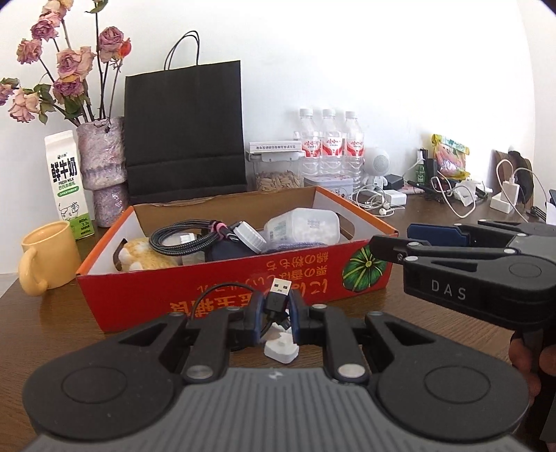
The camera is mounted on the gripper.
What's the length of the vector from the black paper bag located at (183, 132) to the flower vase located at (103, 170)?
The black paper bag located at (183, 132) and the flower vase located at (103, 170) are 189 mm apart.
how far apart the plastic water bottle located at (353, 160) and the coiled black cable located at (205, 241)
Straight-line distance, the plastic water bottle located at (353, 160) to the coiled black cable located at (205, 241): 497 mm.
